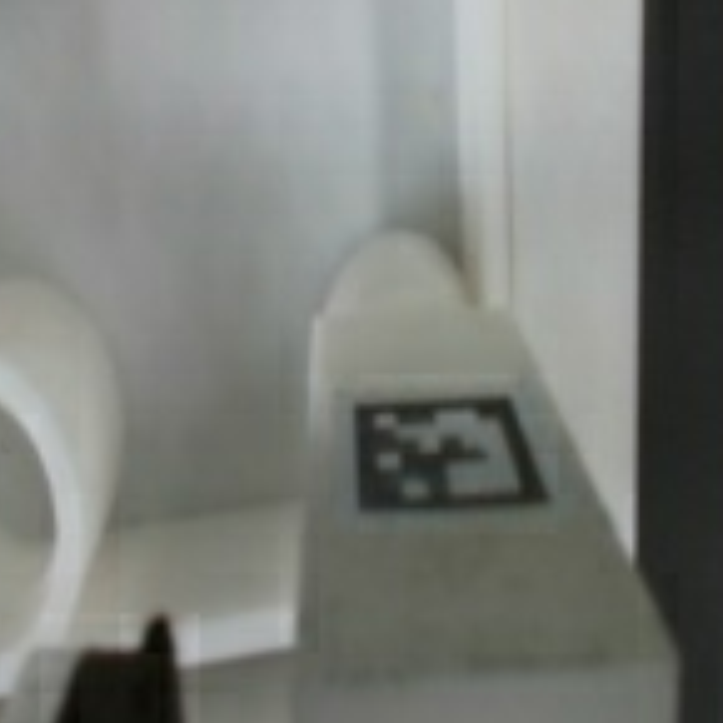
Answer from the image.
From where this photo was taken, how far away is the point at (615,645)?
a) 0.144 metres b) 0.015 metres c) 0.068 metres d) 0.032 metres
c
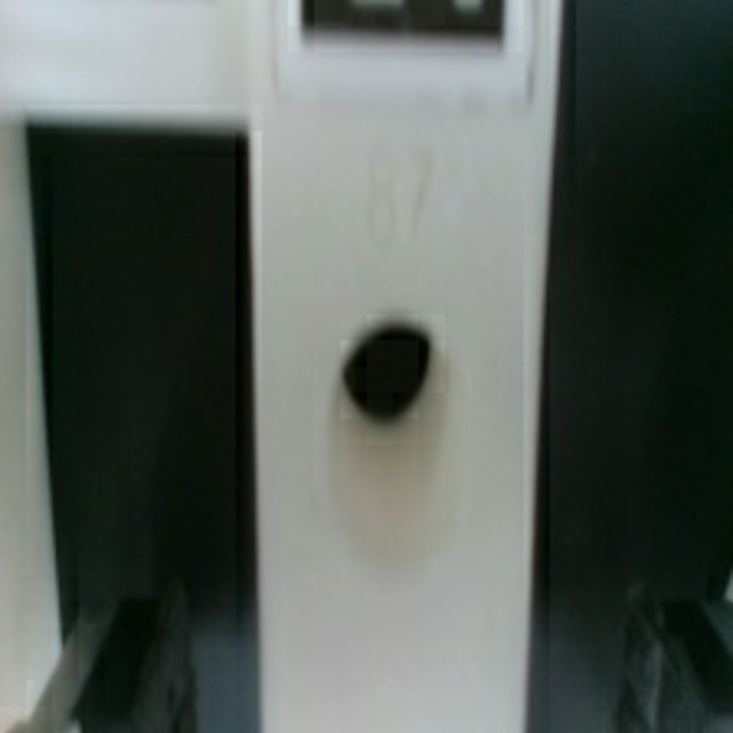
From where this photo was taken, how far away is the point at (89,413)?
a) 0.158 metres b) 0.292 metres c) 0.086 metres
c
